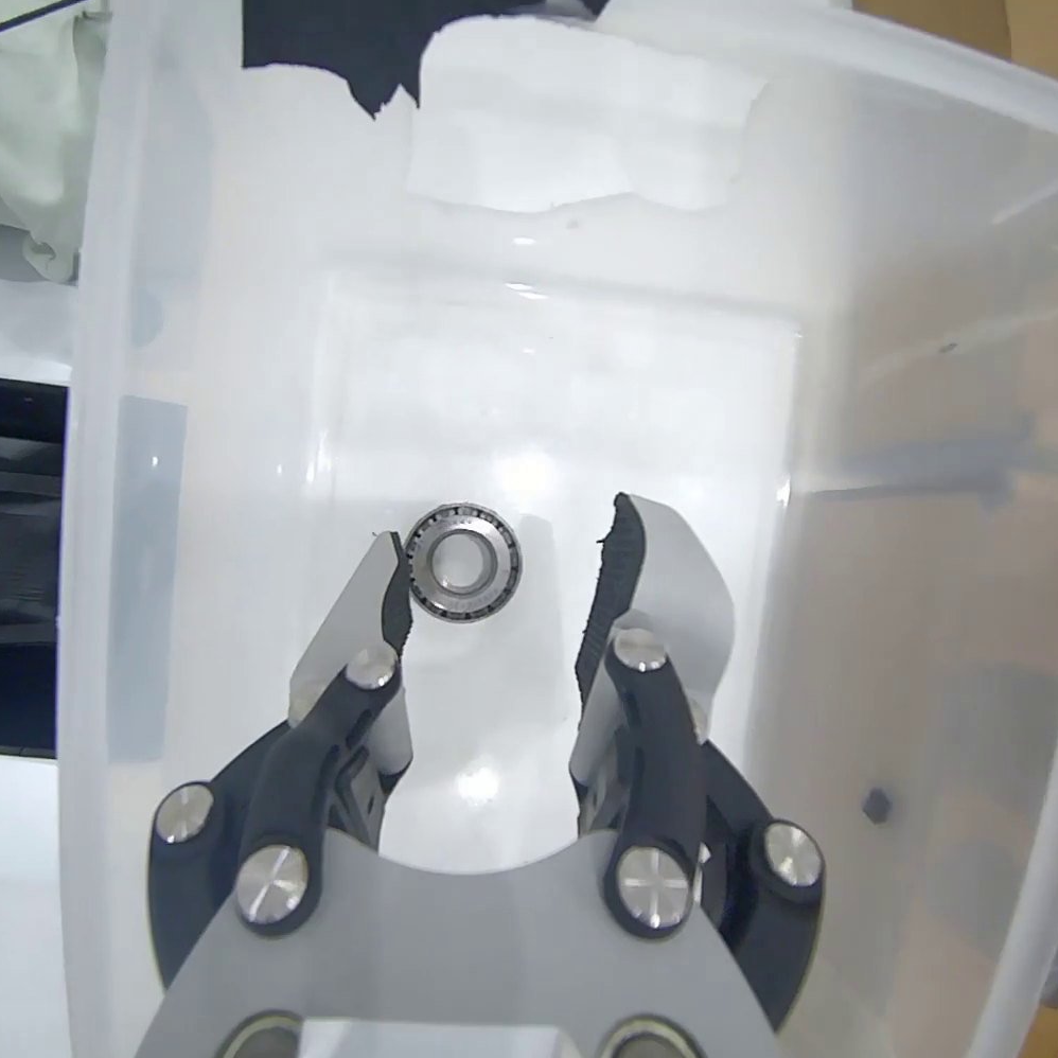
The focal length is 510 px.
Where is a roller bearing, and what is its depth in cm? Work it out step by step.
Position in the image: (465, 571)
Edge pixels: (456, 504), (474, 621)
Apparent size = sqrt((474 - 456)^2 + (621 - 504)^2) = 118 px
Real size: about 3.8 cm
Depth = focal length * real size / apparent size = 510 * 3.8 / 118 = 16.4 cm
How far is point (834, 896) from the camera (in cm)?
14.0
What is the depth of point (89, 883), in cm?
7.8
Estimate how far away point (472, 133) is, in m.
0.11
